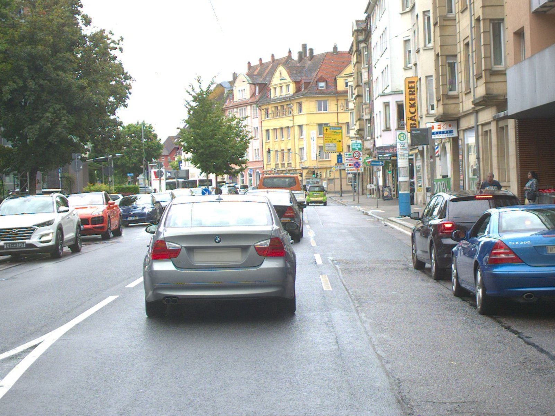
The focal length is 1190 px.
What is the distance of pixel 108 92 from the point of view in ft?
192

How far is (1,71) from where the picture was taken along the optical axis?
2497 inches

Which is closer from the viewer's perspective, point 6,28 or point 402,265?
point 402,265

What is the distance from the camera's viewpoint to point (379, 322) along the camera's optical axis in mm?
13120

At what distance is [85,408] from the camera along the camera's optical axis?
8353mm

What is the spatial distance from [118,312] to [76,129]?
43109 millimetres

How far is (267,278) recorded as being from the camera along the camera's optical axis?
41.5 feet

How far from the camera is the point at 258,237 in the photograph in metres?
12.7

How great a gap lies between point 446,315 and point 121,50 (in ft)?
181

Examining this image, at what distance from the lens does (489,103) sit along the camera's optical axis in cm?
3961

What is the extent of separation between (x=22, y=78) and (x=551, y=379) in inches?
2000

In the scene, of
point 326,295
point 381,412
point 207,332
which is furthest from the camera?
point 326,295

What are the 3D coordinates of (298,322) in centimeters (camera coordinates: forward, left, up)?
(1301, -23, -125)

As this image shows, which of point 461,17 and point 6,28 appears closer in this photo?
point 461,17

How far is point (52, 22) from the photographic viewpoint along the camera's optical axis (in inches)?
2245

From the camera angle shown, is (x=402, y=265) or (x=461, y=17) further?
(x=461, y=17)

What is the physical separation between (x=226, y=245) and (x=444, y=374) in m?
3.70

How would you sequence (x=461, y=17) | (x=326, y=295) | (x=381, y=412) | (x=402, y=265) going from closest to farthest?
1. (x=381, y=412)
2. (x=326, y=295)
3. (x=402, y=265)
4. (x=461, y=17)

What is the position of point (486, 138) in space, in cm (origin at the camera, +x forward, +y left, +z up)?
(4454, -785, 259)

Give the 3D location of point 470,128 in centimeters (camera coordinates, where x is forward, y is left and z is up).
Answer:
(4970, -807, 333)

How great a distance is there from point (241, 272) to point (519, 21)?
26.1 m

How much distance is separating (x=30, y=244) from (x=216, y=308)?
16.4m

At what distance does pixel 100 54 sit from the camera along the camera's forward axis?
5956 cm
